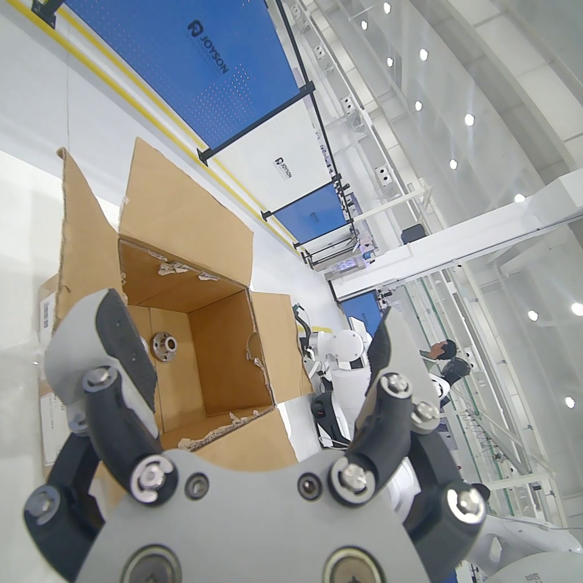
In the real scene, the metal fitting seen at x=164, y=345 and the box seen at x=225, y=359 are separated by 4.9 in, point to point.
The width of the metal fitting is 2.1 in.
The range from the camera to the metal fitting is 19.6 in.
